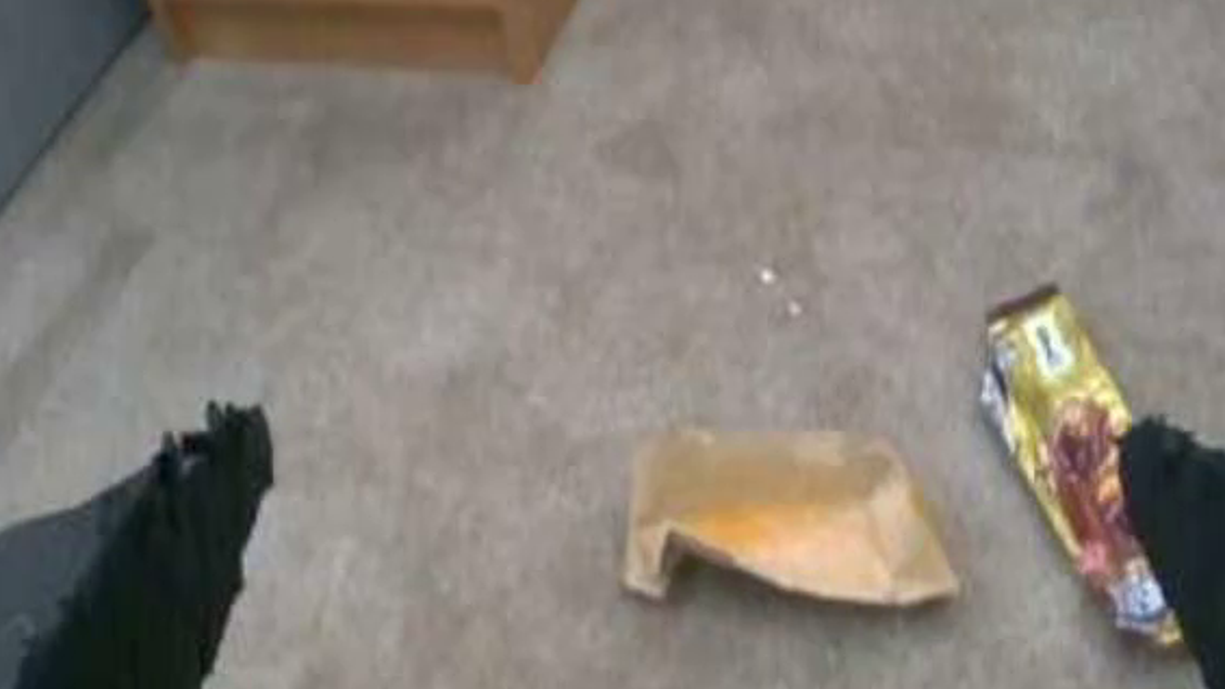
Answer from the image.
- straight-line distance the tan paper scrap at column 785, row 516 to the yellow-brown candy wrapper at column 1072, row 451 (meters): 0.175
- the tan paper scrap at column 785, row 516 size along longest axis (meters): 0.164
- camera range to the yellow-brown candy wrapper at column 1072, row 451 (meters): 0.603
